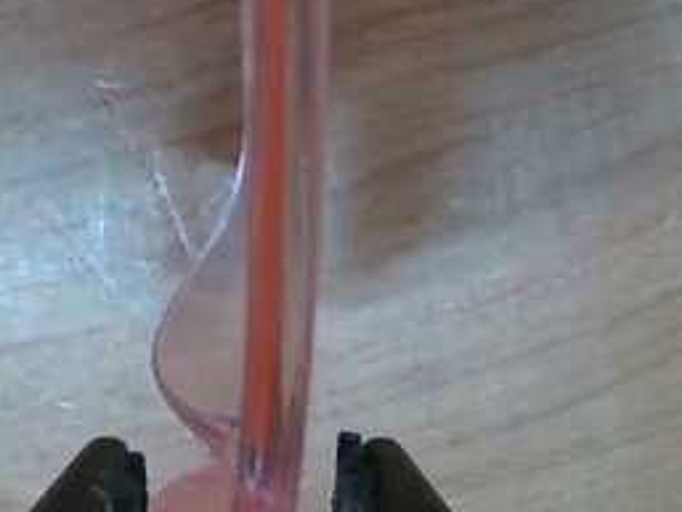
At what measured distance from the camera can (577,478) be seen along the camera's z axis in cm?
12.8

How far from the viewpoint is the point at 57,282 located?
0.363 feet

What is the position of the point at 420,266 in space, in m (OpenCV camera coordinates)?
(0.008, 0.001, 0.110)

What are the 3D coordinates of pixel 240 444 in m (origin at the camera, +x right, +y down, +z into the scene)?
(-0.012, 0.022, 0.123)

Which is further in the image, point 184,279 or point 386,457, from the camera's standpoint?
point 184,279

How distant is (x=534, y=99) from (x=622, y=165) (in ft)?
0.04

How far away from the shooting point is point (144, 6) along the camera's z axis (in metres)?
0.09

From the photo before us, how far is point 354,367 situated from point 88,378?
3.0cm

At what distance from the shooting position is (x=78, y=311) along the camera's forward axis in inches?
4.44

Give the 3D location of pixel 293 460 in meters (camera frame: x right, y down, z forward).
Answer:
(-0.006, 0.023, 0.124)

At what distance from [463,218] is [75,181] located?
0.04 metres

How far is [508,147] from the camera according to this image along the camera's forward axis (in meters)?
0.10

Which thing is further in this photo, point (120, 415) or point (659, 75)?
point (120, 415)

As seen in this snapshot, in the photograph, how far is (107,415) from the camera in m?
0.12

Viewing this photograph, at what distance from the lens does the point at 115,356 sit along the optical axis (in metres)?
0.12

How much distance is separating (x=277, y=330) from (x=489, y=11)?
0.04 m

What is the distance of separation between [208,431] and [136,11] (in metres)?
0.05

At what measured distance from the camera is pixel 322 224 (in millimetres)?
107

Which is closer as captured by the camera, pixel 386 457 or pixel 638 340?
pixel 386 457

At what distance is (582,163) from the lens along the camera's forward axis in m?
0.10
